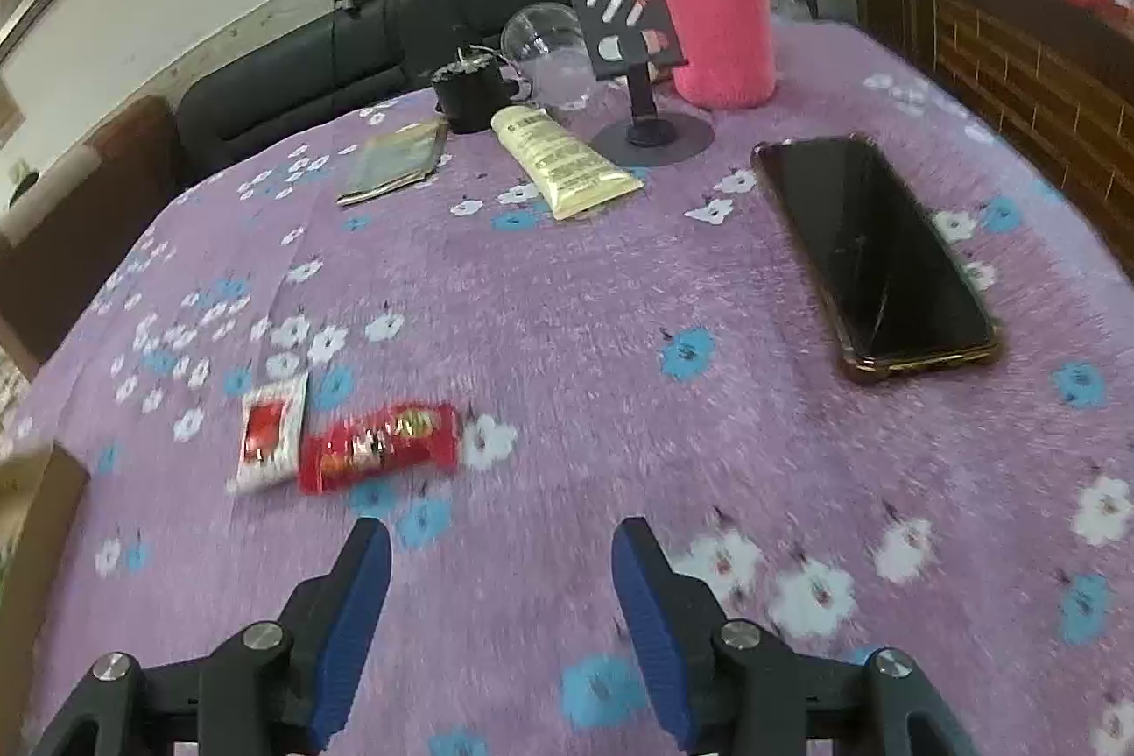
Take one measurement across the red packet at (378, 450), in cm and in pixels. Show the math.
Real size ~ 2.4 cm
Edge pixels: (372, 414), (382, 473)
Size in pixels = sqrt((382 - 372)**2 + (473 - 414)**2) = 60 px
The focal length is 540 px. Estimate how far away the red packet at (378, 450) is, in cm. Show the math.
Depth = focal length * real size / size in pixels = 540 * 2.4 / 60 = 21.6 cm
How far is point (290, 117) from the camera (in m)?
1.28
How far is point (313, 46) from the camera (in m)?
1.16
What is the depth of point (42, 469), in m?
0.25
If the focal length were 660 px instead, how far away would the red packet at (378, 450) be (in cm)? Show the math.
Depth = focal length * real size / size in pixels = 660 * 2.4 / 60 = 26.4 cm
